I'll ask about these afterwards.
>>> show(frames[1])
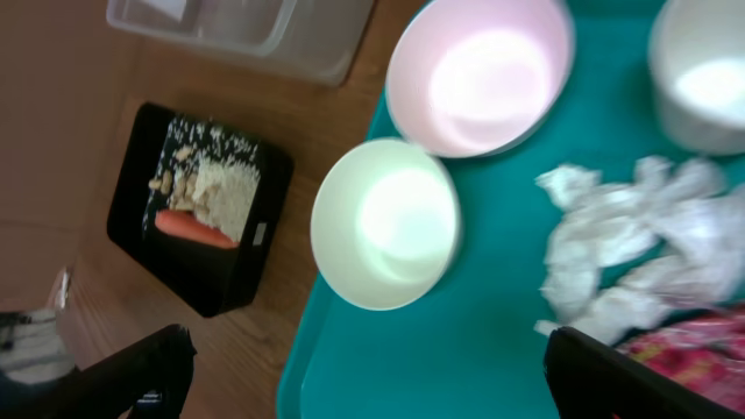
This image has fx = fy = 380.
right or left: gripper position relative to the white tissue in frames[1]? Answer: left
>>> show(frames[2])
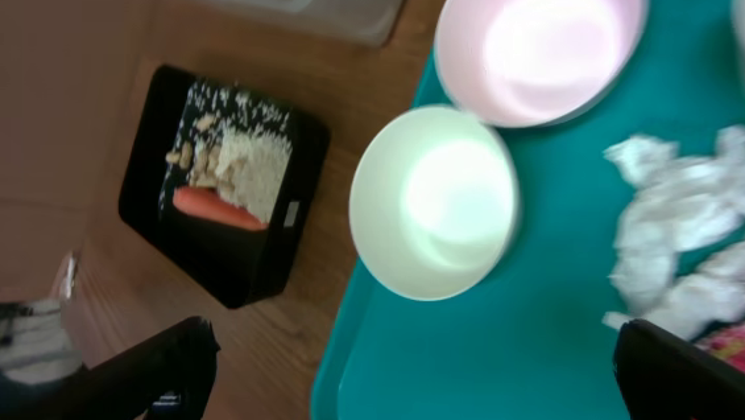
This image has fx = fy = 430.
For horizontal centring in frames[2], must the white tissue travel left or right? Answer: left
